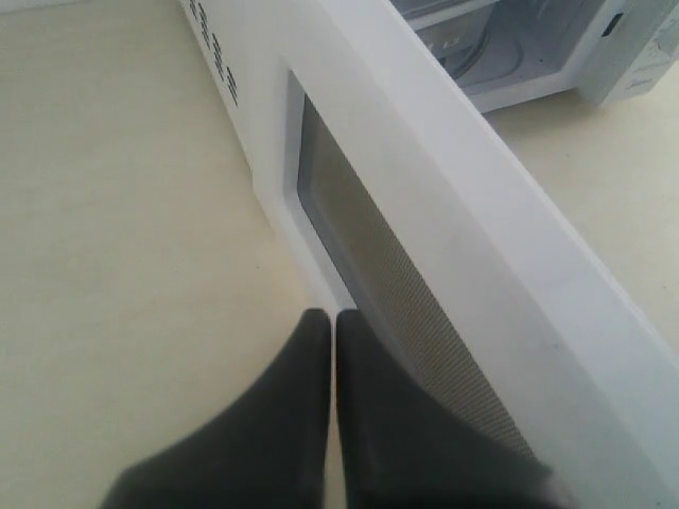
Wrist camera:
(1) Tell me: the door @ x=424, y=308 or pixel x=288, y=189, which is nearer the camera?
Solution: The door @ x=424, y=308.
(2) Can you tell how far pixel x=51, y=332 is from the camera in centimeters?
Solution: ~38.1 cm.
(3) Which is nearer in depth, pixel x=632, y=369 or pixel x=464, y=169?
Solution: Pixel x=632, y=369.
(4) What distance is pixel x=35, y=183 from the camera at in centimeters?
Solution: ~44.2 cm.
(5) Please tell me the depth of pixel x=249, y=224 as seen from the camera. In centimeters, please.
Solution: ~44.4 cm.
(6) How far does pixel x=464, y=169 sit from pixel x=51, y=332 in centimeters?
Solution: ~33.8 cm.
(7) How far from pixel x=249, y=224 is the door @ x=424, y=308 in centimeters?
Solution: ~24.0 cm.
